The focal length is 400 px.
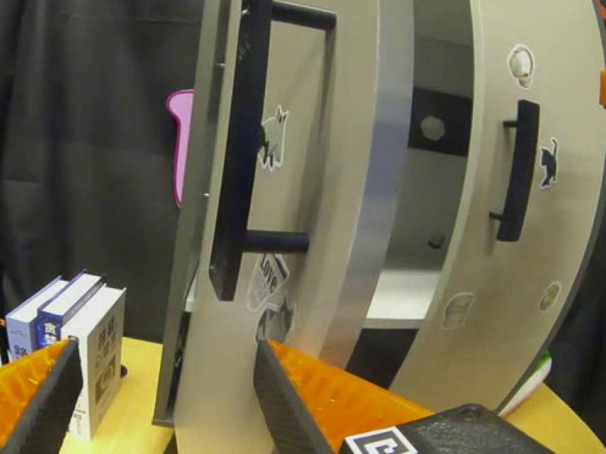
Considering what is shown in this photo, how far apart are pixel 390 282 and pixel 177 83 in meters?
0.511

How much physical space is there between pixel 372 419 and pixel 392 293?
402mm

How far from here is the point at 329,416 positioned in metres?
0.101

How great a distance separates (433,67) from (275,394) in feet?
2.169

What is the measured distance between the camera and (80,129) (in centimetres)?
59.5

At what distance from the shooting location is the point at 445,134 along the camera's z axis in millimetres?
647

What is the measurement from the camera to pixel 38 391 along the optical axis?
8.5 centimetres

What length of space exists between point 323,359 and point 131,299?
693mm

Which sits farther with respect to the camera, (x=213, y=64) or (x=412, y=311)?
(x=412, y=311)

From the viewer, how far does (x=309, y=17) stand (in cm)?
12.3

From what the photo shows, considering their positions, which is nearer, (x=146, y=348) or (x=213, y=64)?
(x=213, y=64)

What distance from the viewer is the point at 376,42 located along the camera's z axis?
10.0 centimetres

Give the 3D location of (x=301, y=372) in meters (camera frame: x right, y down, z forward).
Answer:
(0.003, 0.056, 0.125)

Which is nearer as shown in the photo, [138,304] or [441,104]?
[441,104]

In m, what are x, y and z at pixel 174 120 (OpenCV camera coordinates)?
(-0.222, -0.215, 0.637)

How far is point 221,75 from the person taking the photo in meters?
0.333

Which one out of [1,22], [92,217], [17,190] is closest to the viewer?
[1,22]

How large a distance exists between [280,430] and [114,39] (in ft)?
2.383

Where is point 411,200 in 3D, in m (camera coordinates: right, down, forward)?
(0.192, -0.046, 0.669)

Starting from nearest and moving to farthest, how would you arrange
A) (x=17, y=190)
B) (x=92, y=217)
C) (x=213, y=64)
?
1. (x=213, y=64)
2. (x=17, y=190)
3. (x=92, y=217)

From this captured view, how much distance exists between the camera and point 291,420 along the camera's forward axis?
101mm

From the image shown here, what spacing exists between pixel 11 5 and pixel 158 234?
0.565 m

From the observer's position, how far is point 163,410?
0.420 meters
